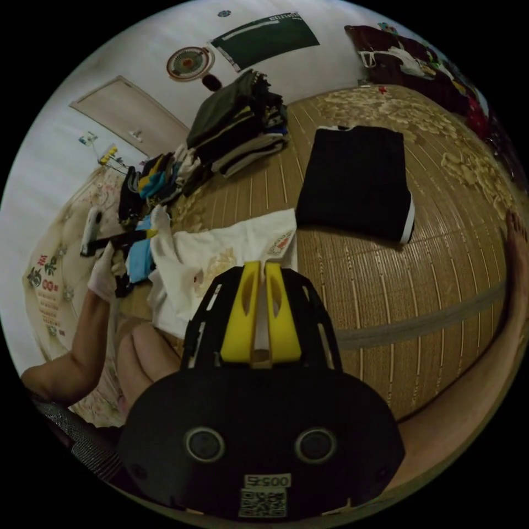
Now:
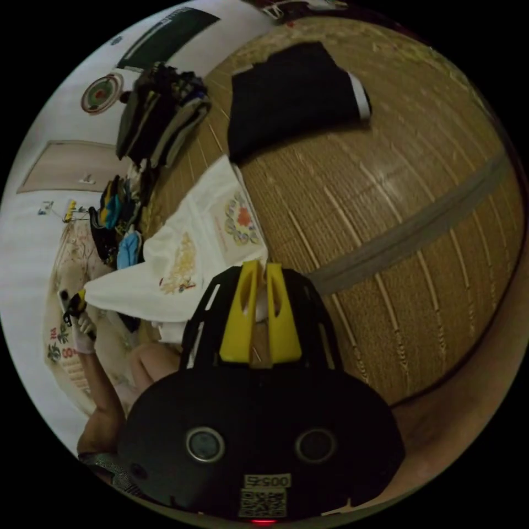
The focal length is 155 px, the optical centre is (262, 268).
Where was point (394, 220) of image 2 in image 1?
[386, 320]
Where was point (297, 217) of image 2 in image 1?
[327, 293]
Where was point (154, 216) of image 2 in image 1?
[193, 213]
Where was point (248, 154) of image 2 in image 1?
[308, 223]
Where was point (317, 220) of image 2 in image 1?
[338, 301]
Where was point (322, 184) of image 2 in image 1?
[352, 278]
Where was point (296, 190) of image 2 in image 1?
[333, 273]
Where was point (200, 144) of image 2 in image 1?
[267, 179]
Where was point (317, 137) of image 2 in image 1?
[364, 240]
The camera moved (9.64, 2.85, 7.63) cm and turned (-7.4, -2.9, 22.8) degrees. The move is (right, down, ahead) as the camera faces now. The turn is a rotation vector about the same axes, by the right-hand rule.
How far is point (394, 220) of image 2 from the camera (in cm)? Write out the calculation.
Match in image 1: (386, 320)
Lens distortion: too large to triangulate
Depth ≈ 14.3 cm
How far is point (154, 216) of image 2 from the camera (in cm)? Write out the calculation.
Match in image 1: (193, 213)
Lens distortion: too large to triangulate
Depth ≈ 56.6 cm
